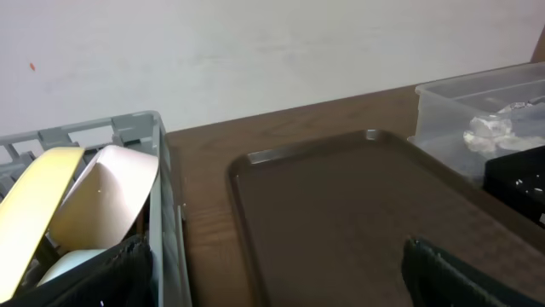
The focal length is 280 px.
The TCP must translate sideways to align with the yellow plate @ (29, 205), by 0.13 metres left.
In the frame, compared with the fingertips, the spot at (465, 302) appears lower.
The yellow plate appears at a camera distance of 0.15 metres.
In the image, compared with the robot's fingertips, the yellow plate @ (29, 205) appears higher.
